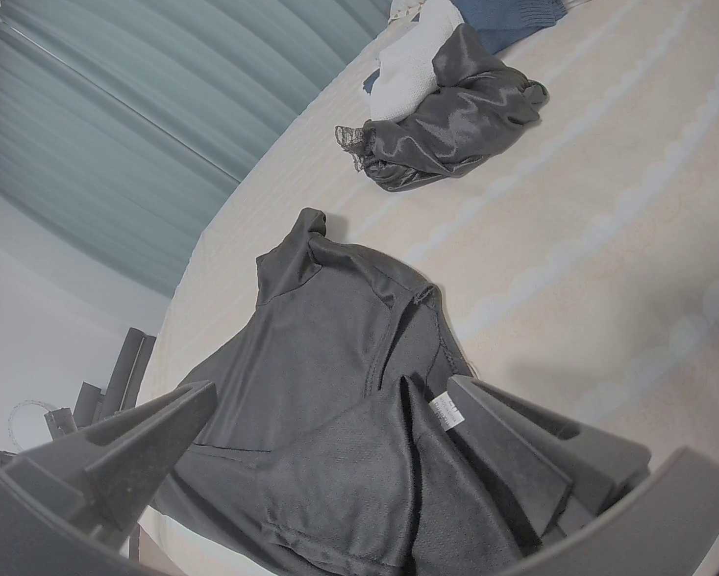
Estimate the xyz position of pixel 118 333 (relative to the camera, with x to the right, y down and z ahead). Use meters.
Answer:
(-2.198, 0.497, 1.728)

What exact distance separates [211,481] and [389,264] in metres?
0.338

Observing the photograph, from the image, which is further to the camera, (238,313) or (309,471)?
(238,313)

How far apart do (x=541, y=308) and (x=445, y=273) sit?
73 millimetres

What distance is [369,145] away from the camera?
0.265 metres

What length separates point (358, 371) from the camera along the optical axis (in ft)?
0.659

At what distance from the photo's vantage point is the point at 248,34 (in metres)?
0.821

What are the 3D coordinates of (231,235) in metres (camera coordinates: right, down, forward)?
(-0.398, -0.158, 0.719)

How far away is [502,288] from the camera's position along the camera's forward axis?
0.512 feet

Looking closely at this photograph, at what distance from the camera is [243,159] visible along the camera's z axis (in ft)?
4.417

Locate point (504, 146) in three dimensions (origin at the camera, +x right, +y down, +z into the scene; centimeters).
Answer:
(13.0, -11.7, 18.8)

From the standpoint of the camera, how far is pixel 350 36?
3.106 feet

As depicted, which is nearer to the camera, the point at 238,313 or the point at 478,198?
the point at 478,198

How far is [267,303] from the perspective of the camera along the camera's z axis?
330 millimetres

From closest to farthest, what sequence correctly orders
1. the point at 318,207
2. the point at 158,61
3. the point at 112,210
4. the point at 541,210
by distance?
the point at 541,210 < the point at 318,207 < the point at 158,61 < the point at 112,210

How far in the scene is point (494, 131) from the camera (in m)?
0.180

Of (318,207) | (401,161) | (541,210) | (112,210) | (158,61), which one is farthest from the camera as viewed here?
(112,210)

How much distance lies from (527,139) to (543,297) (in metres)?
0.140

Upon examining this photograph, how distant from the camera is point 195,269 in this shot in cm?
94.8

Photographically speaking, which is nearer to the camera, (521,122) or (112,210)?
(521,122)

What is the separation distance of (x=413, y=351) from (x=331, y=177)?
0.323 m

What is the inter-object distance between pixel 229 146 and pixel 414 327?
1.603 m

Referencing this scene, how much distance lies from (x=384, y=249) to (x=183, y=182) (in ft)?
5.750
